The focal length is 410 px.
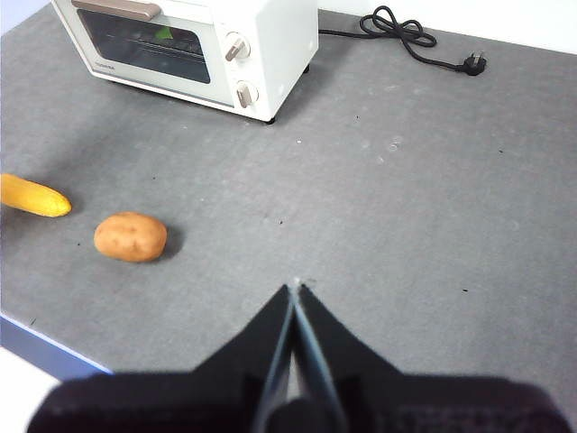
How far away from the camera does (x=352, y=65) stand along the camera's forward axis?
2.492 feet

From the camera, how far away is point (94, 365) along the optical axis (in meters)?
0.47

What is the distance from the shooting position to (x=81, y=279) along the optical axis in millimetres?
531

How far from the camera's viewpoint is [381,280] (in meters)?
0.51

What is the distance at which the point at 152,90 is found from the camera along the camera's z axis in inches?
29.18

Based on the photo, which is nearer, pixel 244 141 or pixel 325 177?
pixel 325 177

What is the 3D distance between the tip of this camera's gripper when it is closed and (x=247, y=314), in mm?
375

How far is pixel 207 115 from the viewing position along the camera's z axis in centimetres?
70.0

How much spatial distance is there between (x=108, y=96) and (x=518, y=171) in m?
0.70

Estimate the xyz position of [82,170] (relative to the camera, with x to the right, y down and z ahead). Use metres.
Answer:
(-0.335, -0.069, 0.641)

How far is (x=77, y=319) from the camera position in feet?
1.64

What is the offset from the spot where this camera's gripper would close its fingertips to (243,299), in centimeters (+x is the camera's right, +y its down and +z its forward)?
(-6.4, 7.8, 37.0)

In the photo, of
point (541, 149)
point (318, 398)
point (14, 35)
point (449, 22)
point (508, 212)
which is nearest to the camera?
point (318, 398)

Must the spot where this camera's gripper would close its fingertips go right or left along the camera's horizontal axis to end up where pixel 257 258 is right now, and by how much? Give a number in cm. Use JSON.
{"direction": "left", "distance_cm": 5.1}

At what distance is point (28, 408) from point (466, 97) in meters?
0.75

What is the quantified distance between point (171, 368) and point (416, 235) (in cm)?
34.3

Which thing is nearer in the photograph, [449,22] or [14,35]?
[449,22]

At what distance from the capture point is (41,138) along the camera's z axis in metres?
0.69

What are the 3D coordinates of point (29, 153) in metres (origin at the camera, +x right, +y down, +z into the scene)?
(-0.437, -0.101, 0.670)

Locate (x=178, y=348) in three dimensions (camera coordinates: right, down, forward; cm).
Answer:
(-13.6, 15.5, 47.3)

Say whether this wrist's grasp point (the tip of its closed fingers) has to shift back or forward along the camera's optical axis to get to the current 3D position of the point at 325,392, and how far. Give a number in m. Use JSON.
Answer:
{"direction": "back", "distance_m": 0.049}

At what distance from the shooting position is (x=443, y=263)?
0.52 m

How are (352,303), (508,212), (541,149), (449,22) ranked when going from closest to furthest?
(352,303), (508,212), (541,149), (449,22)

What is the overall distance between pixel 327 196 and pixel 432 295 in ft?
0.65

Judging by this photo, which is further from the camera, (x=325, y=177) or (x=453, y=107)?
(x=453, y=107)

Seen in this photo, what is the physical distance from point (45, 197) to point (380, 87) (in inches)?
21.91

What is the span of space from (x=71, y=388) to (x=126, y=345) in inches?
18.63
